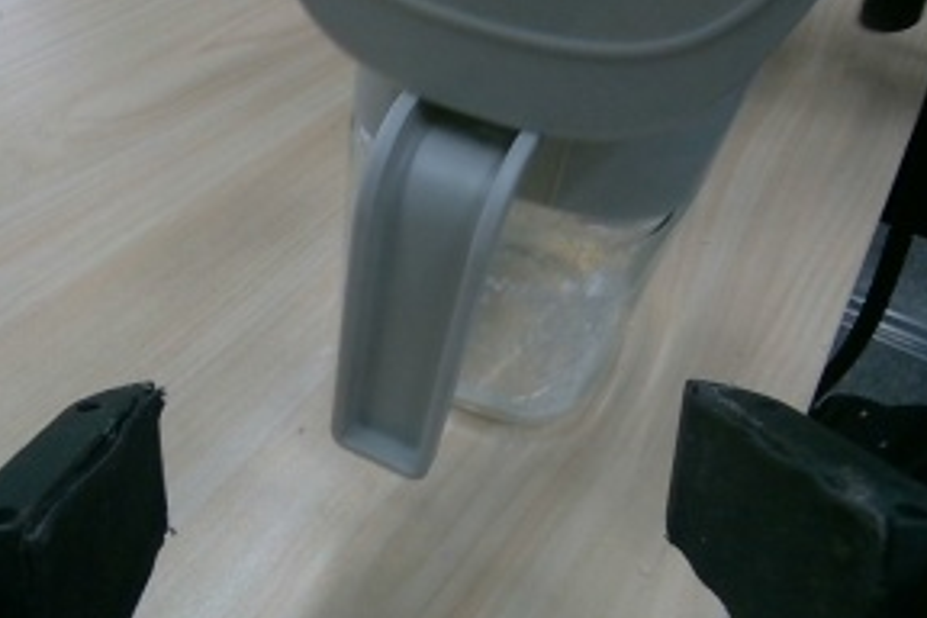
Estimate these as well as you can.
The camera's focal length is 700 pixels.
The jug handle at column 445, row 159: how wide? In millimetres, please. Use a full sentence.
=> In reality, the jug handle at column 445, row 159 is 22 millimetres wide.
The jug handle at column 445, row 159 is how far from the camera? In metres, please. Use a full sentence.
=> The camera is separated from the jug handle at column 445, row 159 by 0.108 metres.
